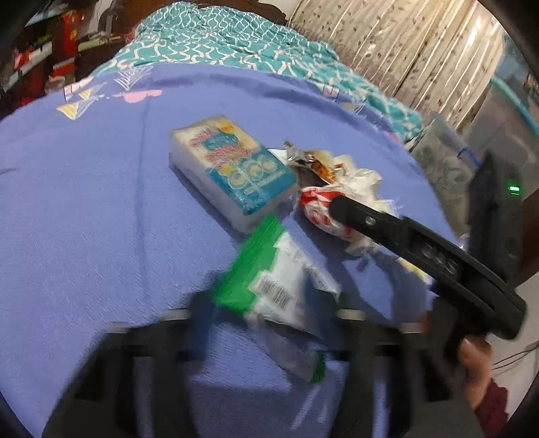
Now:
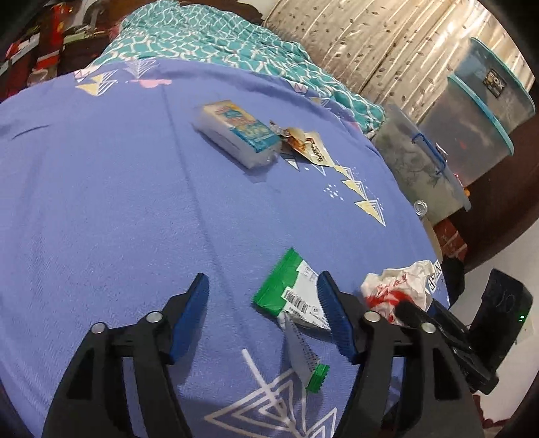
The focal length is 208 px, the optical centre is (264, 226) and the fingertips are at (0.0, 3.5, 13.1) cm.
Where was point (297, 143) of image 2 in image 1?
[325, 171]
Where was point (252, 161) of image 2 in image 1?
[243, 223]
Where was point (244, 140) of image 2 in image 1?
[227, 193]
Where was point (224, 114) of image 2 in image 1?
[204, 143]
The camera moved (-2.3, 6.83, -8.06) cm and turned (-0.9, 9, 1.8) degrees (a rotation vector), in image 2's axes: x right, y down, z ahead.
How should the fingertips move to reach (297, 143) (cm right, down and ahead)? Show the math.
Match in image 1: (325, 171)
Lens distortion: too large to triangulate
Estimated depth ≈ 29.2 cm
Right of the camera ≈ 5.0 cm
Down from the camera ≈ -12.4 cm
From the fingertips = (right, down, depth) - fingertips = (5.0, -12.4, 29.2) - (0.0, 3.5, 13.1) = (5.0, -15.9, 16.1) cm
Between the fingers? no
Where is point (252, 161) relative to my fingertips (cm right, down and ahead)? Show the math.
Match in image 1: (243, 223)
Lens distortion: small
Without the rotation = (243, 223) rotated by (0.9, -9, -1.8) degrees = (209, 221)
Parallax in y = 221 - 161 = 60 px
Pixels from centre = 221 - 226 = -5 px
Depth = (focal length × move down - pixels from centre × move ahead) / parallax = (208 × 6.83 - (-5) × (-8.06)) / 60 = (1420.64 - 40.3) / 60 = 1380.34 / 60 = 23.0 cm
Right of the camera ≈ -1.3 cm
Down from the camera ≈ -7.5 cm
From the fingertips = (right, down, depth) - fingertips = (-1.3, -7.5, 23.0) - (0.0, 3.5, 13.1) = (-1.3, -11.0, 9.9) cm
Between the fingers? no
